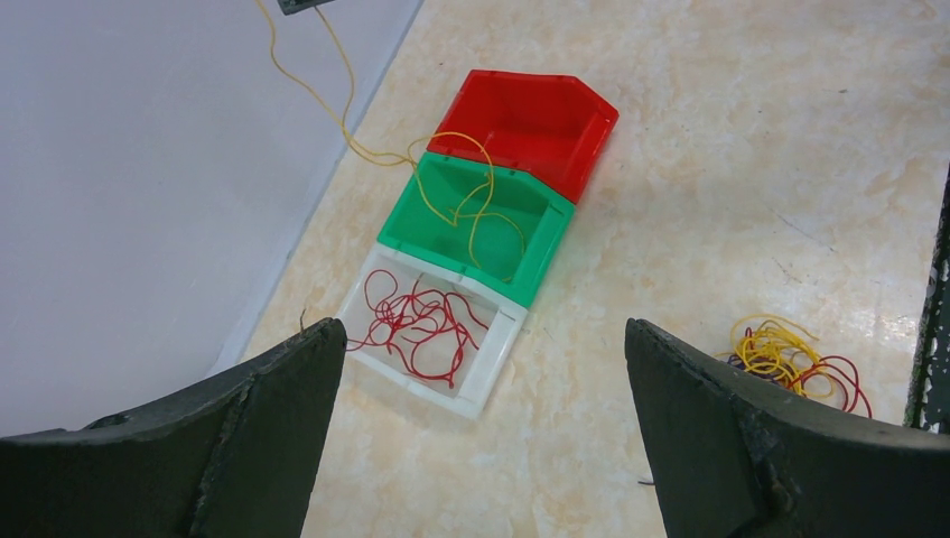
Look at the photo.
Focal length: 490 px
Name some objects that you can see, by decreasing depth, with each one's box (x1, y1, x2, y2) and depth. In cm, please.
1. red plastic bin: [428, 69, 618, 204]; 58.6 cm
2. green plastic bin: [379, 152, 575, 308]; 55.5 cm
3. red string: [347, 269, 488, 389]; 55.0 cm
4. white plastic bin: [337, 244, 527, 418]; 52.4 cm

